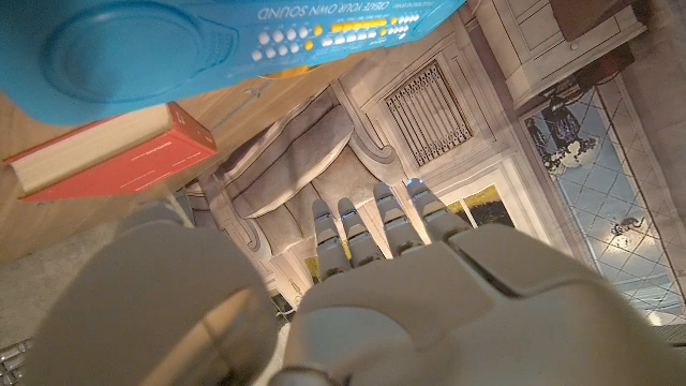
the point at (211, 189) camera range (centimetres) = 95.7
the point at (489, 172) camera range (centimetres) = 58.5
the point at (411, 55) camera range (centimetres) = 56.3
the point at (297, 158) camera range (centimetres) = 74.8
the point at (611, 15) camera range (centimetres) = 43.8
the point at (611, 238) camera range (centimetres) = 57.5
